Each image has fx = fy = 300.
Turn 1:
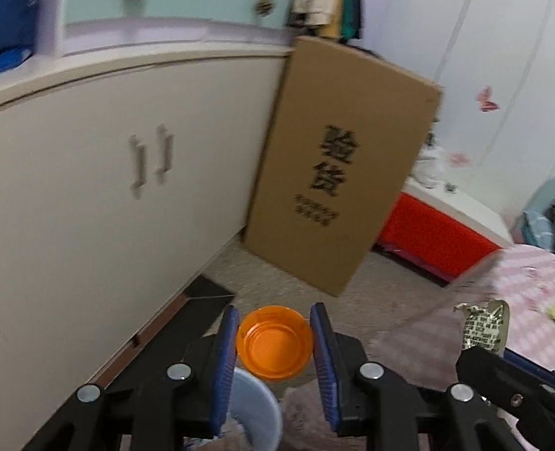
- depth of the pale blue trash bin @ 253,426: 23.6 inches.
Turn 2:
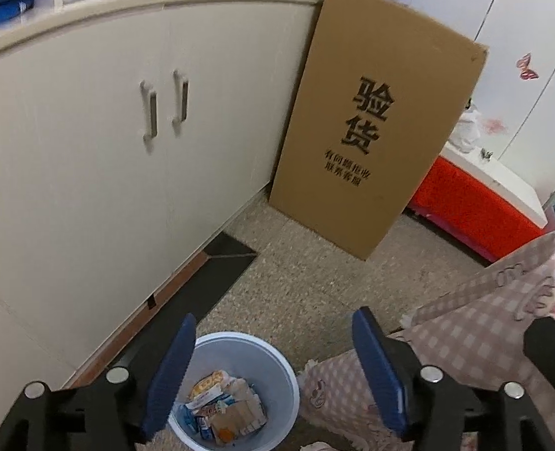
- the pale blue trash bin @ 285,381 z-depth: 20.7 inches.
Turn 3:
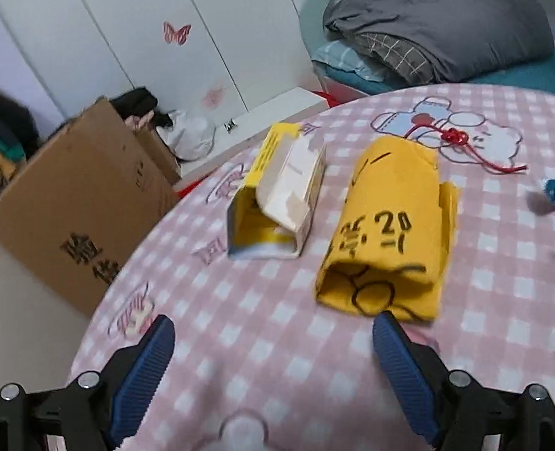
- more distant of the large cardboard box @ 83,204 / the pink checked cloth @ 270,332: The large cardboard box.
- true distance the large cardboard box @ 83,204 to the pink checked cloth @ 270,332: 27.4 inches.
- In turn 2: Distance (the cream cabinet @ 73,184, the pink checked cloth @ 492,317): 20.8 inches.
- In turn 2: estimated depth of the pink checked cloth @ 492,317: 8.6 inches.
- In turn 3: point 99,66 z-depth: 39.5 inches.
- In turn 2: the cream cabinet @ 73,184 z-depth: 14.1 inches.
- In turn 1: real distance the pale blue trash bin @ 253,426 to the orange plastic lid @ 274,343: 25.5 inches.
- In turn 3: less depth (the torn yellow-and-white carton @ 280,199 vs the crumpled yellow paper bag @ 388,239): The crumpled yellow paper bag.
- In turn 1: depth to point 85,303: 19.6 inches.
